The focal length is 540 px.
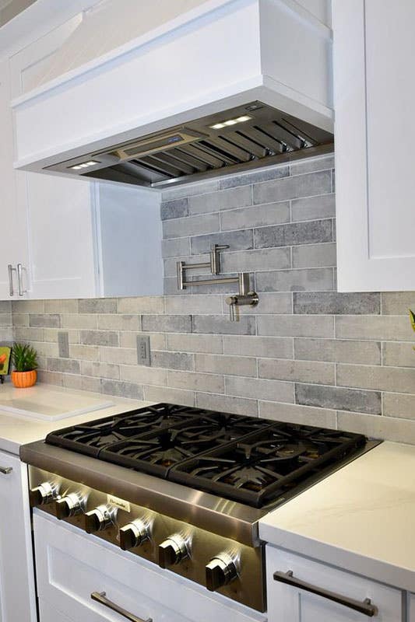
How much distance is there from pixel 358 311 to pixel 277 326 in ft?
1.07

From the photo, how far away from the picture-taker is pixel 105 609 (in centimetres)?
161

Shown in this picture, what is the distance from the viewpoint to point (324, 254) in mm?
1828

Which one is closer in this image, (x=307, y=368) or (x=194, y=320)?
(x=307, y=368)

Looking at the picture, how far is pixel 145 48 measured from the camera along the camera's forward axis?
57.4 inches

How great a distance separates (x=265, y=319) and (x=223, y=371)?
299 millimetres

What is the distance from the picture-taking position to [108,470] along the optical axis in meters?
1.59

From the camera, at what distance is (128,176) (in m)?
2.11

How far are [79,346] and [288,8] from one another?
195cm

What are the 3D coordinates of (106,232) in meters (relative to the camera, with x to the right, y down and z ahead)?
(-0.40, -0.31, 2.12)

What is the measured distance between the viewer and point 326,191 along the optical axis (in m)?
1.81

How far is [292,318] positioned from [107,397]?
1122mm

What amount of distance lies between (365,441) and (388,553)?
688 mm

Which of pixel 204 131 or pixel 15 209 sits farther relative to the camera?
pixel 15 209

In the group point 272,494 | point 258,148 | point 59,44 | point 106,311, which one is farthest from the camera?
point 106,311

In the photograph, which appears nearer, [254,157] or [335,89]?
[335,89]

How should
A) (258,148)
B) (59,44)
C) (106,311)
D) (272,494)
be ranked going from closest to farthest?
(272,494) → (258,148) → (59,44) → (106,311)

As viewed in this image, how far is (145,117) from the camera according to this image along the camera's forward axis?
4.80ft

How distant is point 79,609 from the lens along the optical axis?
169cm

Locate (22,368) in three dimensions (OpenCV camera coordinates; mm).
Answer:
(-1029, 318, 2986)

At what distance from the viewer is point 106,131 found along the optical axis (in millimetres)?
1560

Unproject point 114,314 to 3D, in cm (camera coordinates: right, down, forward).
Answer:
(-45, 2, 259)

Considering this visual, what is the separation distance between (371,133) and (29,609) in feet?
6.32
